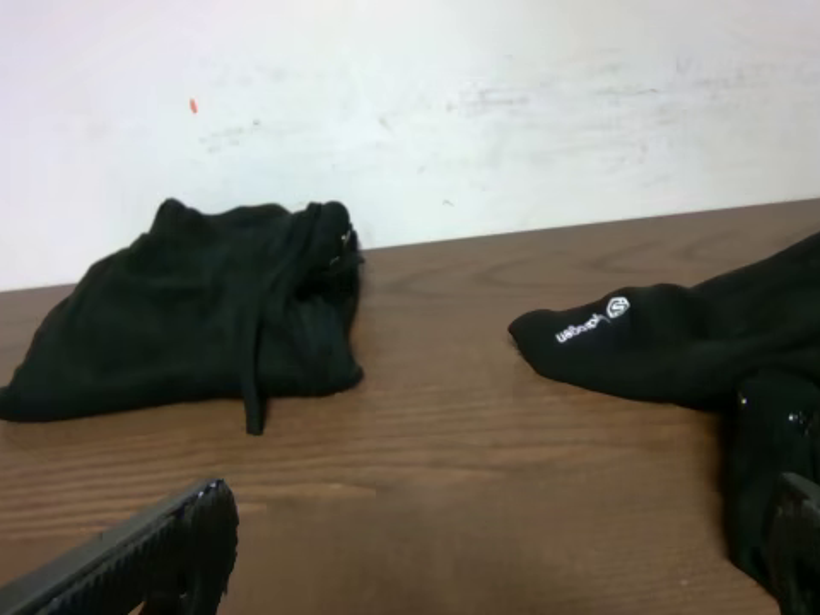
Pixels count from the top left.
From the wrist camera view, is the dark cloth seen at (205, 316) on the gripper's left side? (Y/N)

Y

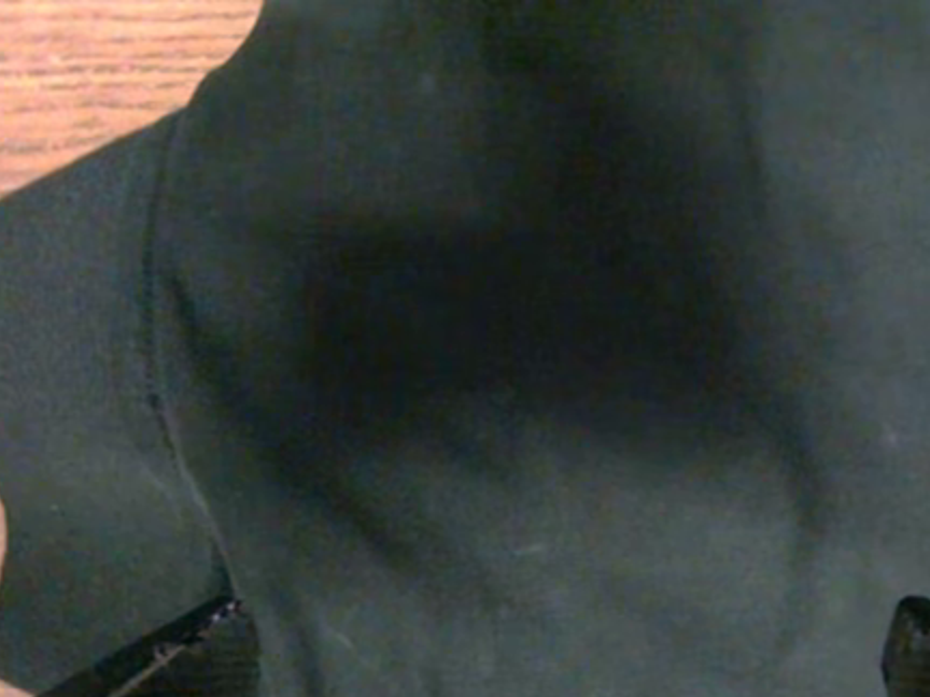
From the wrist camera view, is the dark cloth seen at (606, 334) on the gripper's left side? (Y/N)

N

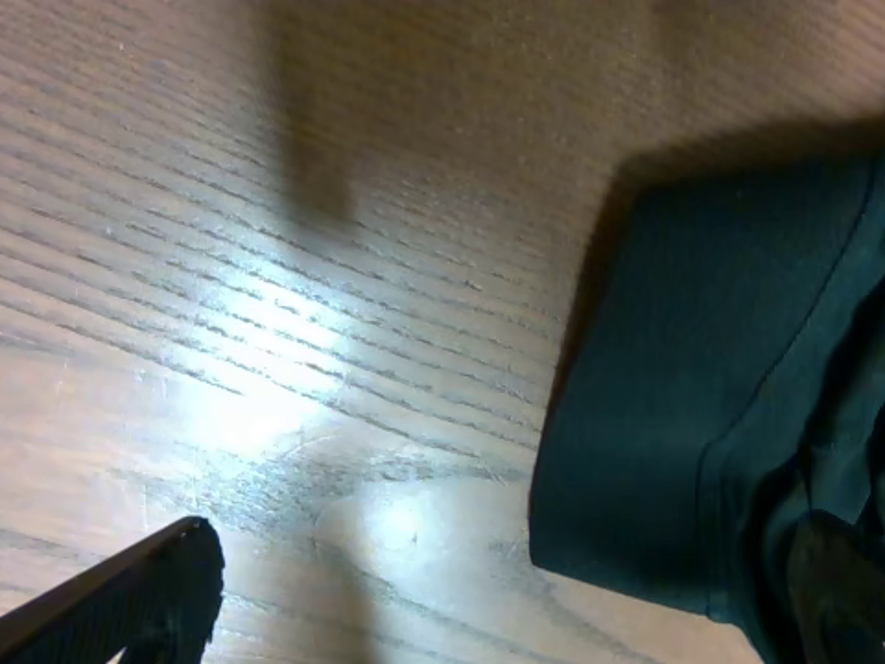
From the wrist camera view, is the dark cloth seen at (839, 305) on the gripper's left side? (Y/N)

N

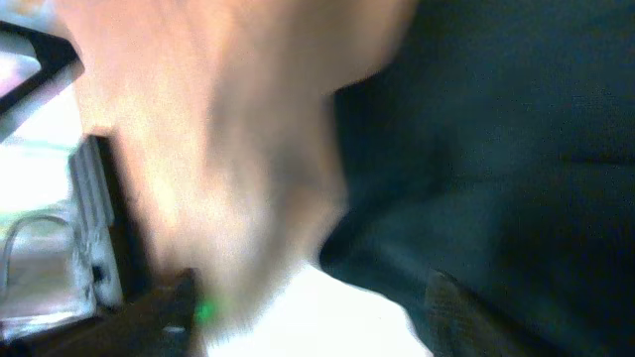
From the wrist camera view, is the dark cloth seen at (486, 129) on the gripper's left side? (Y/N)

N

